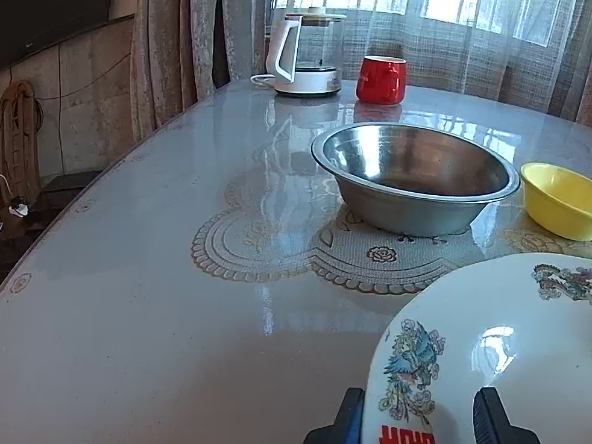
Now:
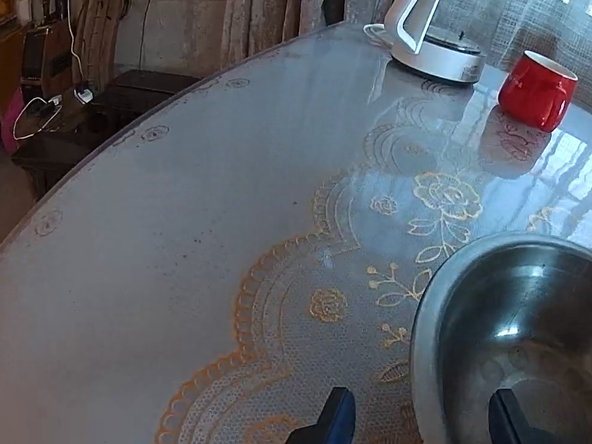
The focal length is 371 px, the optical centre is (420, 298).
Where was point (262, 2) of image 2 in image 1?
[160, 85]
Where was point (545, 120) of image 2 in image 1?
[390, 95]
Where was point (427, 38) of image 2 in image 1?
[297, 70]
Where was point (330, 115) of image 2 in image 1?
[247, 127]
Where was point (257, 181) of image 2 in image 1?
[217, 159]
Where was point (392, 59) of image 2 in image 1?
[276, 93]
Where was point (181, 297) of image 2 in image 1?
[193, 201]
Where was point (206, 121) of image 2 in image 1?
[171, 146]
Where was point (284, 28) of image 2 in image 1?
[183, 102]
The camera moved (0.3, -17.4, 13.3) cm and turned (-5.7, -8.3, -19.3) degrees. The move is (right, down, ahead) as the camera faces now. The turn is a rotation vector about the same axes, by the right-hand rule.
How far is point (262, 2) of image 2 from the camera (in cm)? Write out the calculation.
Match in image 1: (160, 85)
Lens distortion: too large to triangulate
Depth ≈ 70.4 cm
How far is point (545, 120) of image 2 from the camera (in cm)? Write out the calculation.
Match in image 1: (390, 95)
Lens distortion: too large to triangulate
Depth ≈ 41.2 cm
